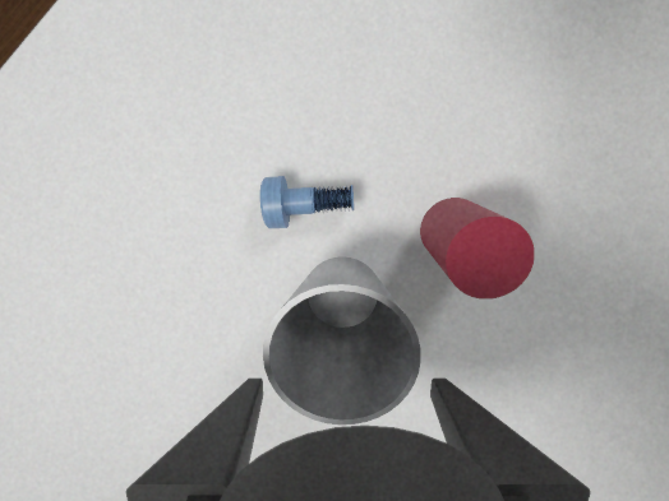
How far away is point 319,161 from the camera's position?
22.9 cm

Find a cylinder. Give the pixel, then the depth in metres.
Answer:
[478, 247], 0.176 metres

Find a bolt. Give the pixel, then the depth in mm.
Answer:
(298, 200), 213 mm

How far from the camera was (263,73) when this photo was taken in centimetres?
21.6

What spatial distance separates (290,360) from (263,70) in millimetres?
163

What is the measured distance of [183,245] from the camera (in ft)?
0.81

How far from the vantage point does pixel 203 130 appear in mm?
226

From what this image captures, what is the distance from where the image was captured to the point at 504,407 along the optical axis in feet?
0.89

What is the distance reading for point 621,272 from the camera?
0.796ft

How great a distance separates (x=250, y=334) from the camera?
0.26 metres

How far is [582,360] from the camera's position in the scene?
0.852ft

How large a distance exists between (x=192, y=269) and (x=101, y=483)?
0.20 meters

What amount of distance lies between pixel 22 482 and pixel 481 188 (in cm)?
41.8

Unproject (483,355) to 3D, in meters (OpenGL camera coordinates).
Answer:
(0.101, -0.071, -0.261)

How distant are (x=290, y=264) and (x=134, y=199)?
10.8cm

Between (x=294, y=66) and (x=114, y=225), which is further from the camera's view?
(x=114, y=225)

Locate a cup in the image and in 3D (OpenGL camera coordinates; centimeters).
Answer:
(341,346), at (0.4, -5.9, -23.6)

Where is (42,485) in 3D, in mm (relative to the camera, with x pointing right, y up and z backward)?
(-238, -191, -304)
